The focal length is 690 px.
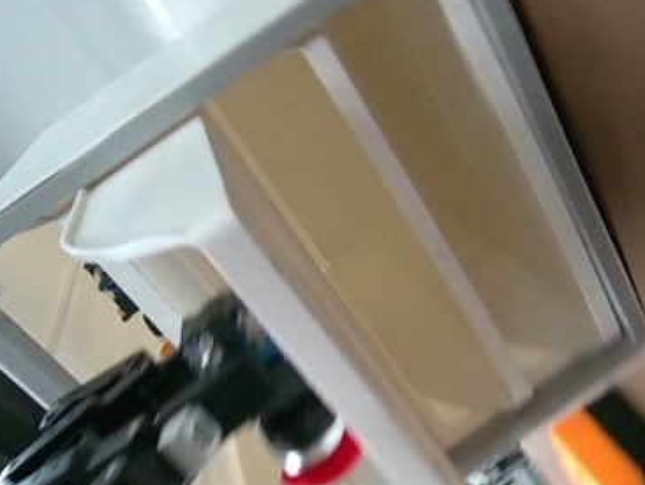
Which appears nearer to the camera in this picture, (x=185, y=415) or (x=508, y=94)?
(x=185, y=415)

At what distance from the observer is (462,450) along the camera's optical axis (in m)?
0.413

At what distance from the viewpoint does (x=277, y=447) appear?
278 mm

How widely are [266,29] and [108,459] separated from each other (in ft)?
0.613

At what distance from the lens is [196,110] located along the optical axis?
0.318 metres

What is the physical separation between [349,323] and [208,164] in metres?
0.072

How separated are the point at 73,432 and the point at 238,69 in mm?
170

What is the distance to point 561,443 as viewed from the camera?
0.540m

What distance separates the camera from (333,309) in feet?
0.713

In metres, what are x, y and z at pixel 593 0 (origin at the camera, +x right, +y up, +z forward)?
(0.107, 0.095, 0.269)

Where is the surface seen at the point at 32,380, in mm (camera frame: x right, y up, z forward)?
(-136, -65, 325)

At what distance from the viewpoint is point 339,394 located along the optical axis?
0.699ft

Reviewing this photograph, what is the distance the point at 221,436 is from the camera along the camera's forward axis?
0.905ft

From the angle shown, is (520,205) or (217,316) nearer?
(217,316)

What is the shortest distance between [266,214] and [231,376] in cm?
7.1

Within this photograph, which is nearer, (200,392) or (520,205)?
(200,392)

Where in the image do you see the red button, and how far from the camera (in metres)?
(318,459), 0.274 metres

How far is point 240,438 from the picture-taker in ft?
1.381
